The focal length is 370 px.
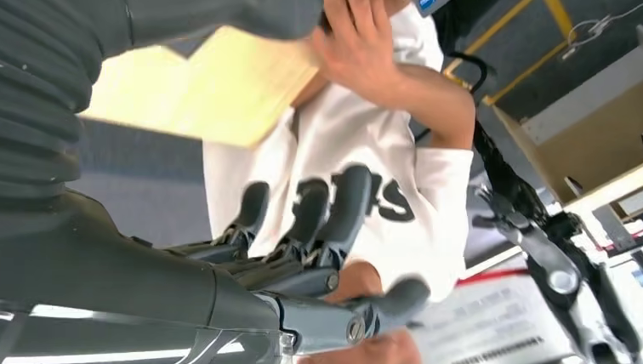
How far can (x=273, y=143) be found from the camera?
564 millimetres

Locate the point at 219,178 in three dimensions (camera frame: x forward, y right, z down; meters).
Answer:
(0.592, -0.163, -0.006)

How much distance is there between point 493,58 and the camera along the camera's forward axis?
1.889 meters

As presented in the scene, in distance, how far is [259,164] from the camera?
1.834ft

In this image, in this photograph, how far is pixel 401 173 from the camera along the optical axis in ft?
2.004

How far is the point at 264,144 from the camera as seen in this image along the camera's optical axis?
1.846 ft

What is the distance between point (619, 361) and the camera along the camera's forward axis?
122.5 cm

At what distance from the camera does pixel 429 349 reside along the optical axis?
654.0 cm

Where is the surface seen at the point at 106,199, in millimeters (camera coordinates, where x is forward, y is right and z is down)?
(1757, -1021, 84)

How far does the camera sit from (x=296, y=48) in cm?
43.9

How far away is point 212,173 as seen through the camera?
0.598 metres
